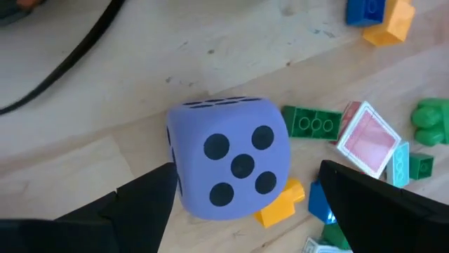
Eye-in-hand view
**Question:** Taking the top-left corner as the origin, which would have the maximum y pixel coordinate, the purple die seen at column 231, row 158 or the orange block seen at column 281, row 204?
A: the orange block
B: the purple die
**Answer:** A: the orange block

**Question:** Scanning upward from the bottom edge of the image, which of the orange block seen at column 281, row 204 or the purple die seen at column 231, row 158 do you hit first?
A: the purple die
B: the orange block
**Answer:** B: the orange block

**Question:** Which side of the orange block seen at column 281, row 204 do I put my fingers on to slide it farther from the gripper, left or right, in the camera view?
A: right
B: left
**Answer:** B: left

